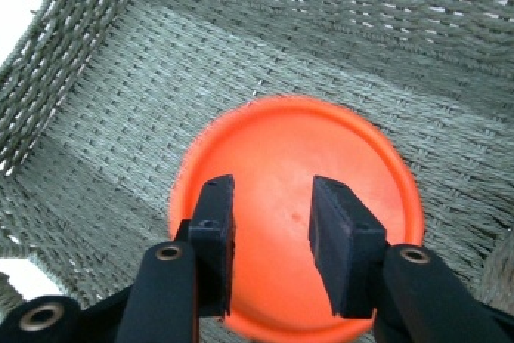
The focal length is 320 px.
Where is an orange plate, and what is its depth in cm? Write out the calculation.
Location: (291, 138)
Edge pixels: (227, 324), (354, 114)
Apparent size = √((354 − 227)² + (324 − 114)²) = 245 px
Physical size ≈ 15.4 cm
Depth = focal length × physical size / apparent size = 320 × 15.4 / 245 = 20.1 cm
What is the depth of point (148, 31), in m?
0.31
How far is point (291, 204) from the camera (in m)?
0.21
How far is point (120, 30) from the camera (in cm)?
32.6
